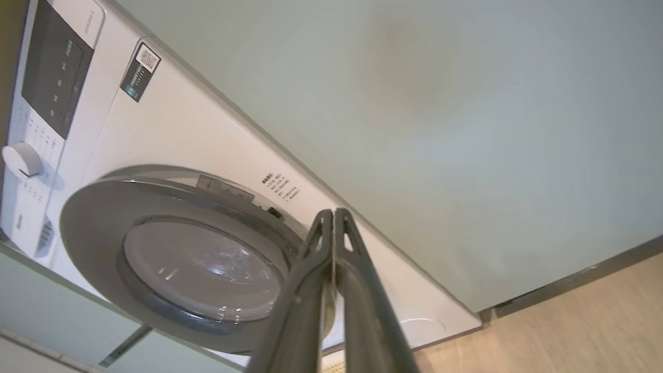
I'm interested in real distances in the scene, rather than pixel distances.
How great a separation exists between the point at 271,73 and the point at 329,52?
0.062m

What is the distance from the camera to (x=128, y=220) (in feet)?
1.406

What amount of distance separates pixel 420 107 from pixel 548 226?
0.831 ft

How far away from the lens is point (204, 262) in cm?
50.7

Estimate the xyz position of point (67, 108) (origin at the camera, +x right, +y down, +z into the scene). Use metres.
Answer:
(-0.326, -0.096, 0.319)

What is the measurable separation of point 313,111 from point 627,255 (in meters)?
0.501

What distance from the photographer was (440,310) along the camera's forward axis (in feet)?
1.592

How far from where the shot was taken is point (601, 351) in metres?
0.383

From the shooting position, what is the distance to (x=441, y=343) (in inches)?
22.61

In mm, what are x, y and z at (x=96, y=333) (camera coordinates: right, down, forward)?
(-653, 410, 725)

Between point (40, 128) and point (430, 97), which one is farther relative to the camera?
point (40, 128)

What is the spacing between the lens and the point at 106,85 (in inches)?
11.61

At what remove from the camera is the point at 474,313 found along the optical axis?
1.609 ft

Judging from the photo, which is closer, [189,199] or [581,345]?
[189,199]

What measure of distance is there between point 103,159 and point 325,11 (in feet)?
1.141

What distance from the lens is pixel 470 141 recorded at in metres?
0.292

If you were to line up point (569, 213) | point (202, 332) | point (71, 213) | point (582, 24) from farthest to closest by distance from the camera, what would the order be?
point (202, 332)
point (71, 213)
point (569, 213)
point (582, 24)

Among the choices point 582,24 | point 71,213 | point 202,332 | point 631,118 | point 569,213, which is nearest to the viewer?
point 582,24

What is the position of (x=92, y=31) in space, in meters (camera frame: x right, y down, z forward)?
(-0.246, -0.159, 0.264)

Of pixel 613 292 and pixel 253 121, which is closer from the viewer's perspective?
pixel 253 121

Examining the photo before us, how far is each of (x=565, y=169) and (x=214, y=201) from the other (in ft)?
1.378

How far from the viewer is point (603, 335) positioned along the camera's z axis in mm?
393

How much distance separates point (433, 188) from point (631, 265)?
0.412 m
